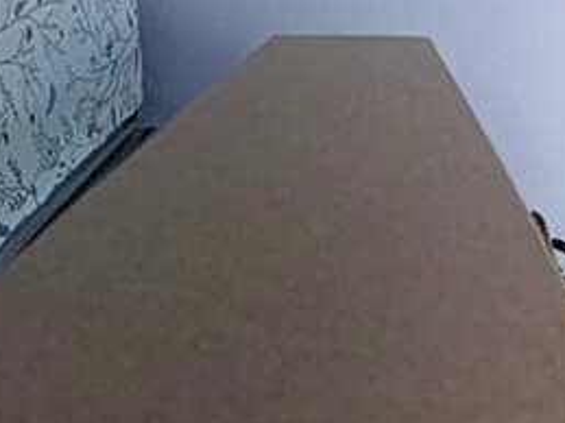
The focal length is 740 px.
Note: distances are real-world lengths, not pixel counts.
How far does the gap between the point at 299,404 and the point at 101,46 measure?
612 mm

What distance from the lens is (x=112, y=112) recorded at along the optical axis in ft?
2.20

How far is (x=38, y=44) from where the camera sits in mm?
486

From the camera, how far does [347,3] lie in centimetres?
77.4

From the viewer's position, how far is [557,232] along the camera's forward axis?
853 mm

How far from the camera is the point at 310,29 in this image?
785 mm

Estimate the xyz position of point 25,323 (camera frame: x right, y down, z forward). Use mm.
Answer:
(-24, 10, 65)

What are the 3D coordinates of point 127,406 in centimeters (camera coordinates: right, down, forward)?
(-1.1, 1.4, 5.3)

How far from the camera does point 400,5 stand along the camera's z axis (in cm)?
77.2

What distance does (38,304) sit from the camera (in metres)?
0.07

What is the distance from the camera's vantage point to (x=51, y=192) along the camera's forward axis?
0.52 meters

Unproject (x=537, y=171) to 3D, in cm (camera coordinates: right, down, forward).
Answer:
(29.5, -4.8, 82.7)

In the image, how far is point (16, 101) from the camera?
45.3 centimetres
